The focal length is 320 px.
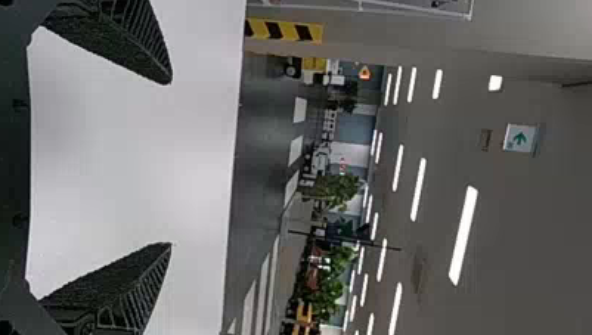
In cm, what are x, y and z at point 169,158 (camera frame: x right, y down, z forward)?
(-14.7, -1.0, 37.0)

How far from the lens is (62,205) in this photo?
236mm

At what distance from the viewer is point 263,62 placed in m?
3.94

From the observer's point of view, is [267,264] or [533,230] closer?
[533,230]

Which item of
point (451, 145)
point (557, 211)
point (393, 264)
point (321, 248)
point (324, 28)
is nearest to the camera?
point (324, 28)

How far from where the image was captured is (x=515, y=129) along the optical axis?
2.71 meters

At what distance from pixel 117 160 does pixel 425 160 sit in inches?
254.46

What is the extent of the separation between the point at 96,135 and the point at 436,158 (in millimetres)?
5912

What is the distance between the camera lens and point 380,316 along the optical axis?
824.5cm

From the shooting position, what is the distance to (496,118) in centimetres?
353.0

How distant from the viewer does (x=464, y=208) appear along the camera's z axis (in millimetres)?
3997

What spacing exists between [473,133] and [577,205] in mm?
2062

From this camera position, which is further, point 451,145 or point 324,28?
point 451,145

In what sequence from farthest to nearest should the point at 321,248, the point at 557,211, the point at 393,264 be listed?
the point at 321,248 → the point at 393,264 → the point at 557,211

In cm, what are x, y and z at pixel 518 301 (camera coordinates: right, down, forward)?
(190.2, 114.7, 270.4)

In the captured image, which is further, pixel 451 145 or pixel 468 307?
pixel 451 145

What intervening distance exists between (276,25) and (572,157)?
232.6 cm

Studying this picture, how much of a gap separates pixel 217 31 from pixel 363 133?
11177mm

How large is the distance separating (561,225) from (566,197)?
0.21 m

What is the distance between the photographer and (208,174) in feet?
1.60

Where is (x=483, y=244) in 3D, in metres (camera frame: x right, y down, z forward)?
(2.044, 0.837, 3.458)

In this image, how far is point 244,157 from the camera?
3.77 metres

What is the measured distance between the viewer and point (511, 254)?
290.5cm
